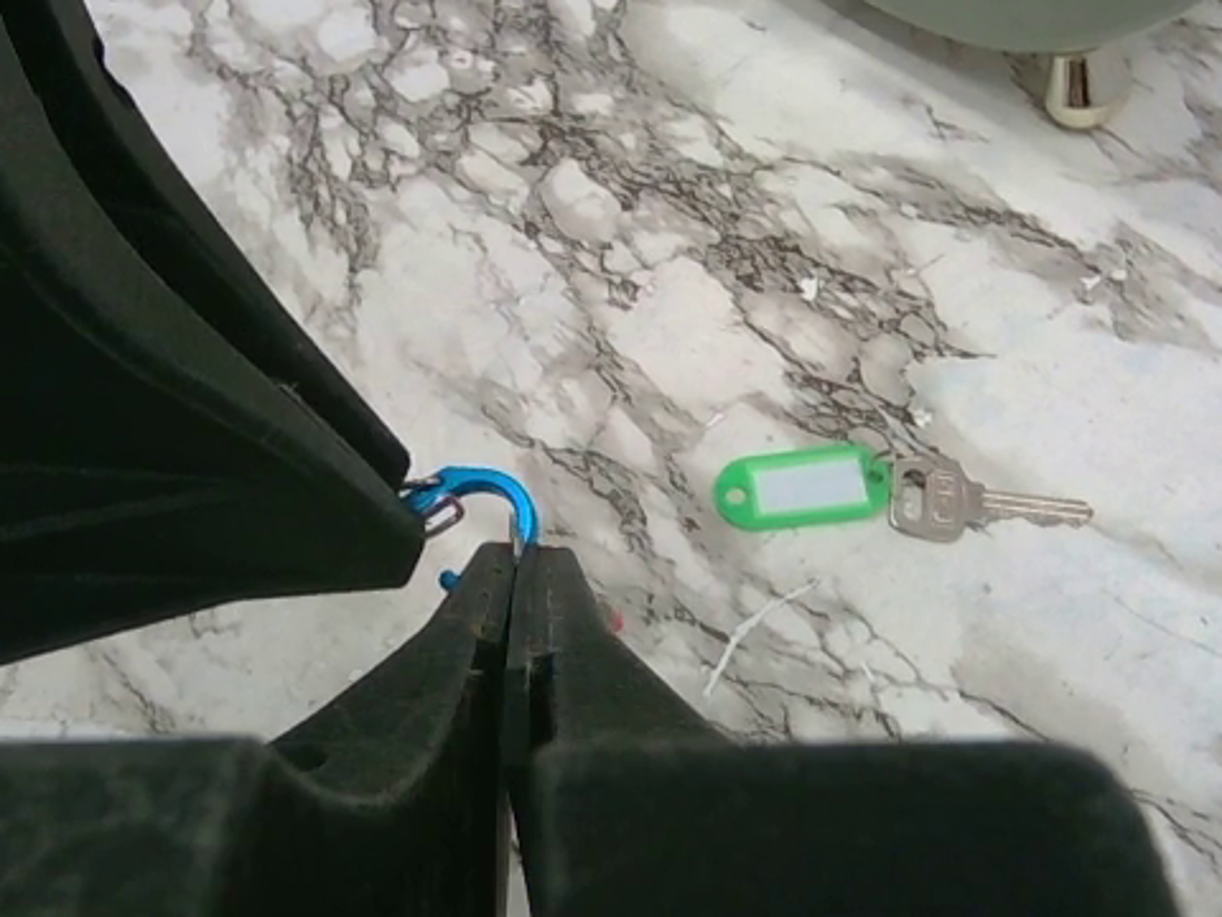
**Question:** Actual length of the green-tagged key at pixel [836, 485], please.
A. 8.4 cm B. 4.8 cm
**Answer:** B. 4.8 cm

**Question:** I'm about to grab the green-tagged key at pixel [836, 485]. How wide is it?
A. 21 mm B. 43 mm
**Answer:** A. 21 mm

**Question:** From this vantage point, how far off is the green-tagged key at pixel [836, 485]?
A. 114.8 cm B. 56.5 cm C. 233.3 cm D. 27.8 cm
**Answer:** D. 27.8 cm

